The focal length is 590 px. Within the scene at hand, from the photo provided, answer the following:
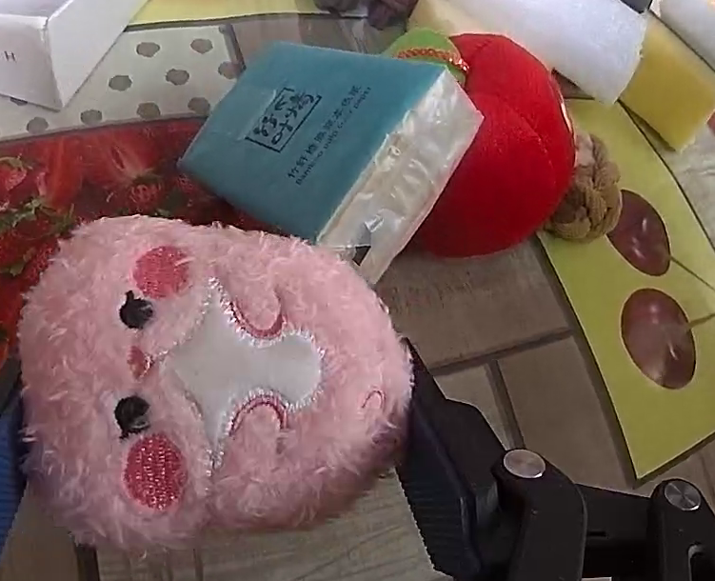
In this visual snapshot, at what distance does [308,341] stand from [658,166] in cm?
22.5

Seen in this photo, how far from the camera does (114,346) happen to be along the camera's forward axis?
0.261ft

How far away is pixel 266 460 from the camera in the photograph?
0.276ft

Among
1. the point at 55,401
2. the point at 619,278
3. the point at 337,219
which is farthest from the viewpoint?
the point at 619,278

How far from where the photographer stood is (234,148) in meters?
0.146

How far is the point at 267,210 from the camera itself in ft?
0.431

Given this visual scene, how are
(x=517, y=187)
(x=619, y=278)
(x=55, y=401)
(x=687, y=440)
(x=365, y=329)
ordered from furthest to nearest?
(x=619, y=278) > (x=687, y=440) > (x=517, y=187) > (x=365, y=329) > (x=55, y=401)

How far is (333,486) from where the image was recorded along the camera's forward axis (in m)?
0.089

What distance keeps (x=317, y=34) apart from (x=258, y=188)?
0.404 feet

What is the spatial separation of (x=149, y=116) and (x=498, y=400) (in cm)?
14.8

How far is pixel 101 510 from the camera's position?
7.6cm

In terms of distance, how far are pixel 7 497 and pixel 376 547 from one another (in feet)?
0.311

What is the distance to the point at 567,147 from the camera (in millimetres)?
156

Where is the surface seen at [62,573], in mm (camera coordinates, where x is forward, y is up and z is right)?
(118, -72, -66)

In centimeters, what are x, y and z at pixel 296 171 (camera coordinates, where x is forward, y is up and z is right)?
(13.1, 2.7, -1.4)

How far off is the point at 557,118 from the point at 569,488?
0.108 metres

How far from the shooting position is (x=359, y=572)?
0.452 ft

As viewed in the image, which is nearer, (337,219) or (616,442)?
(337,219)

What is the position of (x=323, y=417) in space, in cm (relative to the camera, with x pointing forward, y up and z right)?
(8.9, -1.9, -0.5)

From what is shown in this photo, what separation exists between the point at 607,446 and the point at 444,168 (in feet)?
0.345

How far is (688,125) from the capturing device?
0.791 ft

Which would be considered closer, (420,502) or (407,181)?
(420,502)

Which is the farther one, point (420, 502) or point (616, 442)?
point (616, 442)
